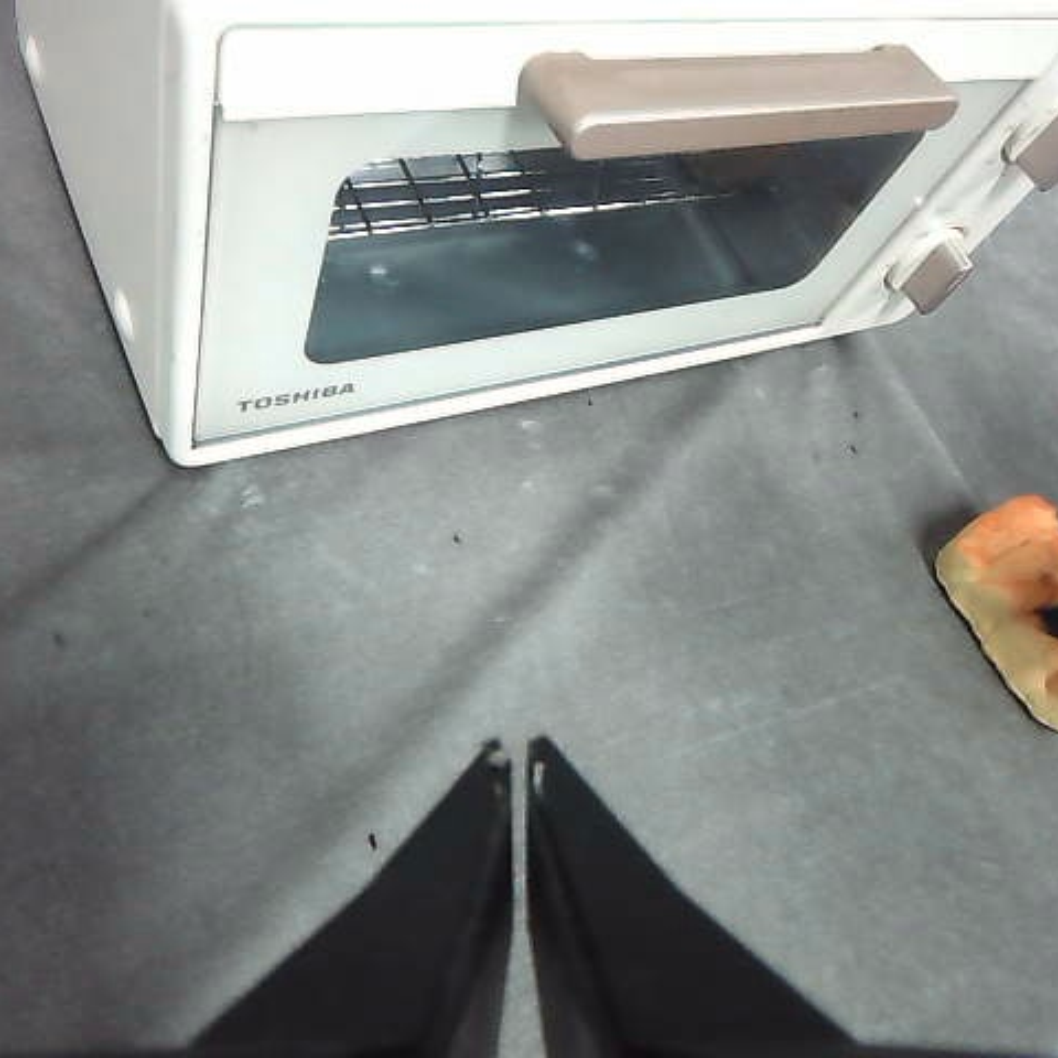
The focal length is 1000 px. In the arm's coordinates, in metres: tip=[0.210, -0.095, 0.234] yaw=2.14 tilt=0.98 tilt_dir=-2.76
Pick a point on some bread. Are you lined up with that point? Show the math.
Bread: pixel (1012, 563)
Going straight down, the gripper lands at: (331, 1006)
Error right in the picture ≈ 0.272 m
Error up in the picture ≈ 0.180 m
Picture right, in the arm's axes = (cos(yaw), sin(yaw)) = (cos(2.14), sin(2.14)) = (-0.539, 0.842)
Picture up, in the arm's axes = (-sin(yaw), cos(yaw)) = (-0.842, -0.539)
Move = error right × picture right + error up × picture up = 0.272 × (-0.539, 0.842) + 0.180 × (-0.842, -0.539) = (-0.298, 0.132) m
Target = tip + move = (0.210, -0.095) + (-0.298, 0.132) = (-0.088, 0.037) m
Distance to move = √((-0.298)² + 0.132²) = 0.326 m
Lined up (within 0.02 m)? 0.326 ≥ 0.02, so no
